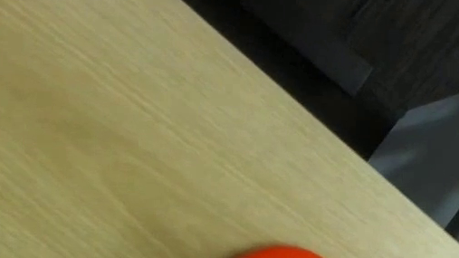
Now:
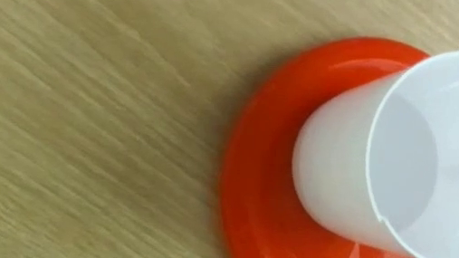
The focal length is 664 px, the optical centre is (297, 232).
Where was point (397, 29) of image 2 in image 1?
[303, 239]
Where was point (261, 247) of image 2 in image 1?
out of view
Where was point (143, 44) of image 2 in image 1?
[164, 248]
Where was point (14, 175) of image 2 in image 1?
out of view
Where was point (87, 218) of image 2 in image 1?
out of view
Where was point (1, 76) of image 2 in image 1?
out of view
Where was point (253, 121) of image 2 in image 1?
out of view
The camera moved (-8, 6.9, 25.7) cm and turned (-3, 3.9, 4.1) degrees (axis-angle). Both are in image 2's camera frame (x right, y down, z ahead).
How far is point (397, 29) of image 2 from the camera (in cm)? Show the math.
In image 1: (303, 239)
Lens distortion: small
With the camera's turn undone = (303, 239) rotated by (3, -3.9, -4.1) degrees = (257, 205)
Parallax in y = 205 - 29 = 176 px
Pixels from centre = 205 - 232 = -27 px
Depth = (focal length × move down - pixels from centre × move ahead) / parallax = (664 × 6.9 - (-27) × 25.7) / 176 = (4581.6 - (-693.9)) / 176 = 5275.5 / 176 = 30.0 cm
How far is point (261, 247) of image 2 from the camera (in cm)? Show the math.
In image 1: out of view, so can't triangulate
Estimated depth ≈ 27.9 cm
